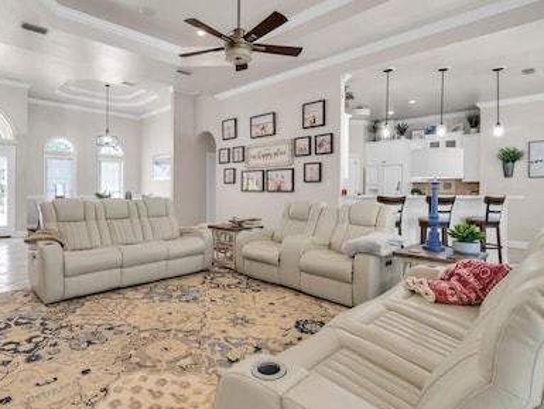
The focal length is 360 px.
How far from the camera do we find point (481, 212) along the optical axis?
227 inches

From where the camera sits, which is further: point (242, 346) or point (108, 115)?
point (108, 115)

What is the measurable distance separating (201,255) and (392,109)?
531cm

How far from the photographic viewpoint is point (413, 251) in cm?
335

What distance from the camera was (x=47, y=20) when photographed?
3492 millimetres

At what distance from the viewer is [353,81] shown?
553cm

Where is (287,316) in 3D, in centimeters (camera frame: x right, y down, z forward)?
(11, 95, 314)

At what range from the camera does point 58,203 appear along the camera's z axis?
3.71m

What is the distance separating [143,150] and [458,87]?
24.5 ft

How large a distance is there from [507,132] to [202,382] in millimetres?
7206

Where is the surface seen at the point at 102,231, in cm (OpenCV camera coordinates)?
(-196, 30, 392)

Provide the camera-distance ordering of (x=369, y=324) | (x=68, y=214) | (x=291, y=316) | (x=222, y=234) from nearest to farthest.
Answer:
(x=369, y=324) → (x=291, y=316) → (x=68, y=214) → (x=222, y=234)

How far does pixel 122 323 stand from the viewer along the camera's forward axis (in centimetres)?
281

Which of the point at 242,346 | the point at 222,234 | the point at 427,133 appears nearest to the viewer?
the point at 242,346

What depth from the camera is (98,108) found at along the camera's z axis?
28.0 feet

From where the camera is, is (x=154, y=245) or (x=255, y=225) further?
(x=255, y=225)

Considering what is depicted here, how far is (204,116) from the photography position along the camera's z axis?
6.87 metres

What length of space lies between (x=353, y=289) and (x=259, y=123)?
3.49 meters

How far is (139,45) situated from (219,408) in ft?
15.1

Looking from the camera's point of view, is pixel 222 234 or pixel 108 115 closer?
pixel 222 234

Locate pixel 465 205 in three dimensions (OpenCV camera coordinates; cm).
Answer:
(286, 0, 566)

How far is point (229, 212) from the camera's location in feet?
21.5

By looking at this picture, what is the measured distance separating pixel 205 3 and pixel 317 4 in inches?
47.1
